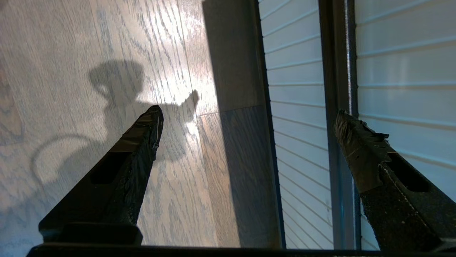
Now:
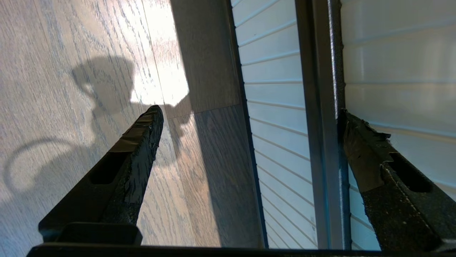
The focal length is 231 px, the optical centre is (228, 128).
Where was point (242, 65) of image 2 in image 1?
[267, 69]
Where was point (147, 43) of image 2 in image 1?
[181, 48]
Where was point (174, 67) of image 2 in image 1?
[203, 70]
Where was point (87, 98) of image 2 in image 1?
[127, 96]
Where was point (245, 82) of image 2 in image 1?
[269, 85]
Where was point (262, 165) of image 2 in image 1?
[281, 158]
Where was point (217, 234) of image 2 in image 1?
[236, 224]
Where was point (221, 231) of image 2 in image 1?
[239, 222]
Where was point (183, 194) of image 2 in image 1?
[207, 185]
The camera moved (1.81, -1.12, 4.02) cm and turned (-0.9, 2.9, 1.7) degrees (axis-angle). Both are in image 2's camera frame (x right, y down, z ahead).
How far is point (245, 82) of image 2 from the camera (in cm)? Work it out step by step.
In image 1: (269, 85)
Lens distortion: small
With the camera's turn undone = (269, 85) rotated by (0.9, -2.9, -1.7) degrees = (256, 81)
Parallax in x = 256 - 245 = 11 px
Pixels from centre = 256 - 228 = 28 px
Depth = (focal length * move right - pixels from centre * move ahead) / parallax = (231 * 1.81 - 28 * 4.02) / 11 = (418.11 - 112.56) / 11 = 305.55 / 11 = 27.8 cm
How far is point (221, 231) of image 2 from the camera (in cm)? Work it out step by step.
In image 1: (239, 222)
Lens distortion: small
With the camera's turn undone = (239, 222) rotated by (0.9, -2.9, -1.7) degrees = (230, 217)
Parallax in y = 217 - 231 = -14 px
Pixels from centre = 217 - 128 = 89 px
Depth = (focal length * move down - pixels from centre * move ahead) / parallax = (231 * (-1.12) - 89 * 4.02) / (-14) = (-258.72 - 357.78) / (-14) = -616.5 / (-14) = 44.0 cm
